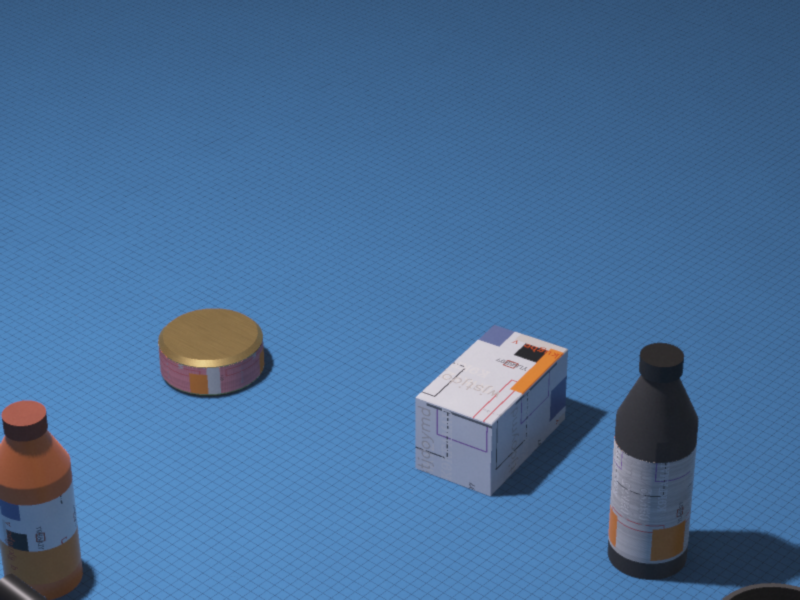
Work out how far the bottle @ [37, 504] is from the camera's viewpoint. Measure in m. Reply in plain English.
It's 1.43 m away.
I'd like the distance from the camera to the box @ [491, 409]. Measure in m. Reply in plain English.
1.55 m from the camera.
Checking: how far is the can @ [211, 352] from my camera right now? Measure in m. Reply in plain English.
It's roughly 1.68 m from the lens.
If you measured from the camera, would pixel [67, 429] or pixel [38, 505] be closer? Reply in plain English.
That would be pixel [38, 505].
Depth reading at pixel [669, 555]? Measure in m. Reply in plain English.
About 1.48 m from the camera.
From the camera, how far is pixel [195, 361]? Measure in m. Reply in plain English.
The depth is 1.67 m.
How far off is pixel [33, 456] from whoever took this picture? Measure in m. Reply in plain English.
Approximately 1.42 m.
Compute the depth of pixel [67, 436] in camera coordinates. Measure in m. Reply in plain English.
1.64 m or so.
